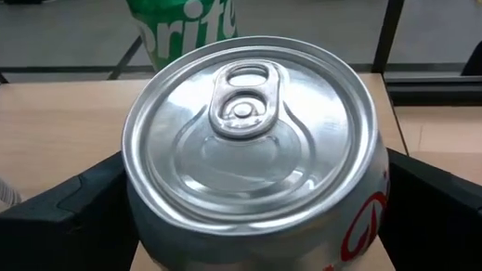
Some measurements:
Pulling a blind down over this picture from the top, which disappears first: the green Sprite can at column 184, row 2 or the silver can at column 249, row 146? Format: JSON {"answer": "the green Sprite can"}
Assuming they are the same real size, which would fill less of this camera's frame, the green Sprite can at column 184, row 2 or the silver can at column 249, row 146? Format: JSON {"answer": "the green Sprite can"}
